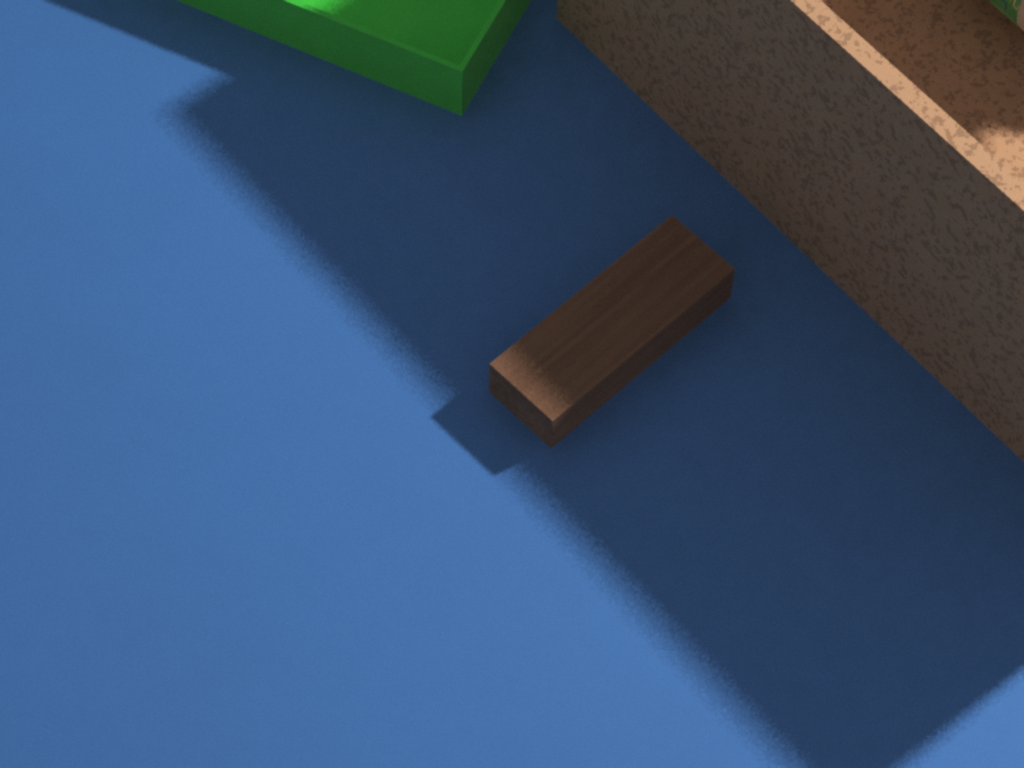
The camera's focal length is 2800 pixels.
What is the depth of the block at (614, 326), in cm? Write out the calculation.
Actual size: about 9.1 cm
Endpoints: (512, 412), (709, 247)
Size in the image = sqrt((709 - 512)^2 + (412 - 247)^2) = 257 px
Distance = focal length * actual size / size in the image = 2800 * 9.1 / 257 = 99.1 cm
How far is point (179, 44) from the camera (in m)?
1.037
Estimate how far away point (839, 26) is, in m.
0.897
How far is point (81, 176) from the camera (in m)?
1.006
